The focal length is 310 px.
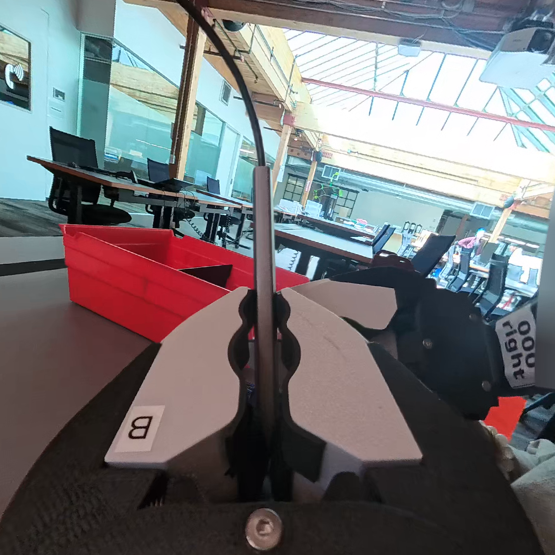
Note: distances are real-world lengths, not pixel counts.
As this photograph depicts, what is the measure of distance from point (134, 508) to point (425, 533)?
0.049 meters

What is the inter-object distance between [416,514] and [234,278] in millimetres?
508

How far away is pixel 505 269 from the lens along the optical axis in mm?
2918

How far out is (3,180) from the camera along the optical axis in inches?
168.84

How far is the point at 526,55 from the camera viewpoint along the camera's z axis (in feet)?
10.062

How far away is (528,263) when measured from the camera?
4.615 m

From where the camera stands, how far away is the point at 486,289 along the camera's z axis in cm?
322.4

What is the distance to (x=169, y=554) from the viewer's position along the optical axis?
0.041m

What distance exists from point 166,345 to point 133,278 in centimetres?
30.8

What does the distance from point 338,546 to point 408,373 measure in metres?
0.049

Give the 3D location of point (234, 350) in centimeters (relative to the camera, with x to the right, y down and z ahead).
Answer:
(-1.3, 2.3, 9.1)

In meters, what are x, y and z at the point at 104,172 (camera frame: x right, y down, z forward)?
(-1.485, -0.863, 2.755)

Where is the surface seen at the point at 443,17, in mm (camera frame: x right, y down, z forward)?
(1703, -2617, 3654)

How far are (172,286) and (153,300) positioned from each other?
0.037 m

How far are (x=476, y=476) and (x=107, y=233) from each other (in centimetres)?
50.4

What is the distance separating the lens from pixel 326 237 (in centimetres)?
234.1

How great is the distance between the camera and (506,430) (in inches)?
45.44

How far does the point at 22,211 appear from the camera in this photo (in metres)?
3.885
